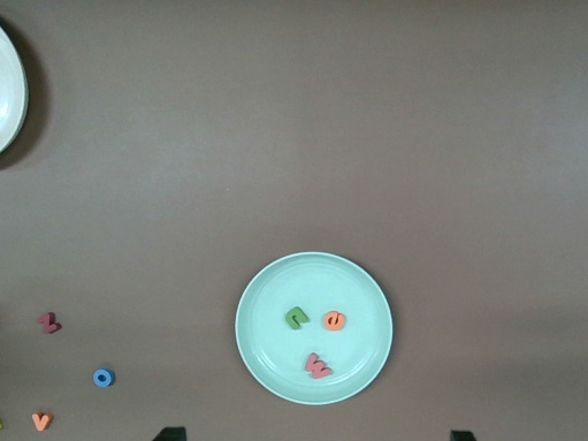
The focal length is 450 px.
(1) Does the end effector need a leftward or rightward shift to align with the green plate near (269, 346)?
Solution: left
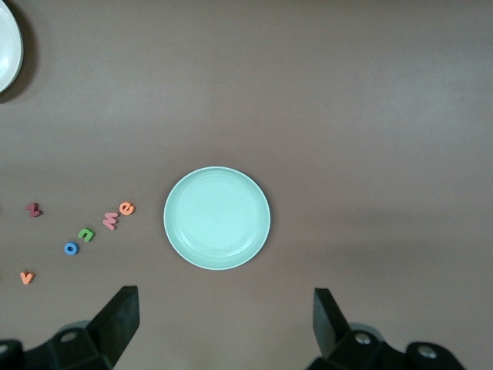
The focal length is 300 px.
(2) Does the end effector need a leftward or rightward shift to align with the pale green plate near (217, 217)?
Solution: left
